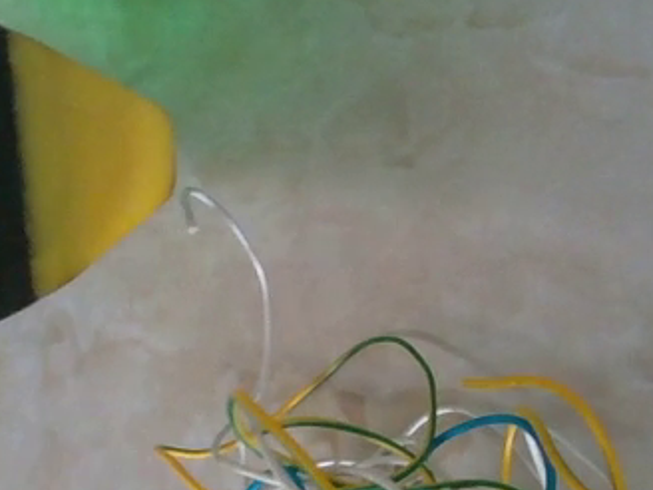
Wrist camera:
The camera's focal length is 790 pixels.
Query: What depth would a depth sensor at the camera report for the point at <148, 66>, in metres? Round it. Format: JSON
Result: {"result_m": 0.31}
Query: Quick one: depth of the point at <590, 218>, in metres? Round it. Format: JSON
Result: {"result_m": 0.19}
Query: Report the depth value at the point at <333, 271>. Use metres. Round it. Format: JSON
Result: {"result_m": 0.22}
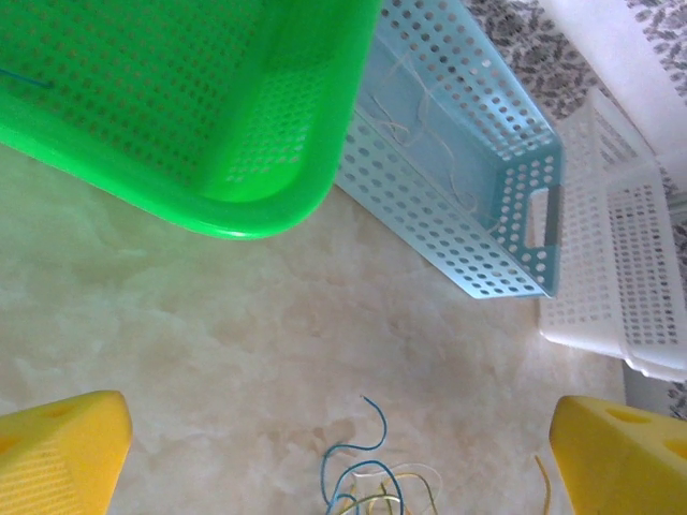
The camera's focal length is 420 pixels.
Query: What depth would a depth sensor at the camera report for the point at <292, 186>, in metres? Round it. Format: JSON
Result: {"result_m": 0.21}
Query: Quick one: depth of the point at <157, 412>, in metres? Round it. Format: JSON
Result: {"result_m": 0.24}
Query: Report the depth value at the point at <297, 311>. Use metres. Round it. Format: JSON
Result: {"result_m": 0.31}
